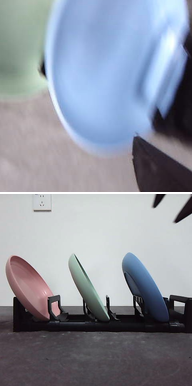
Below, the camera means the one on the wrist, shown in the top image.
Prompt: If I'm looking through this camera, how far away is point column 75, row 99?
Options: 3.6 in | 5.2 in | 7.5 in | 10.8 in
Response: 10.8 in

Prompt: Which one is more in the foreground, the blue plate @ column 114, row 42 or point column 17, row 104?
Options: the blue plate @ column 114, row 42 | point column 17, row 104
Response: the blue plate @ column 114, row 42

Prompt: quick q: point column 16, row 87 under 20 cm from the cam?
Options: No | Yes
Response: No

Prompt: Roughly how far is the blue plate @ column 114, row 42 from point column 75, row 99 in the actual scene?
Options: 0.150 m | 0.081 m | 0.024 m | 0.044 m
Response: 0.081 m

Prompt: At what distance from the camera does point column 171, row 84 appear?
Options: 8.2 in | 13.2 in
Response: 13.2 in

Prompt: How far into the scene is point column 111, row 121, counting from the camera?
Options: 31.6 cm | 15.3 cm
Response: 31.6 cm

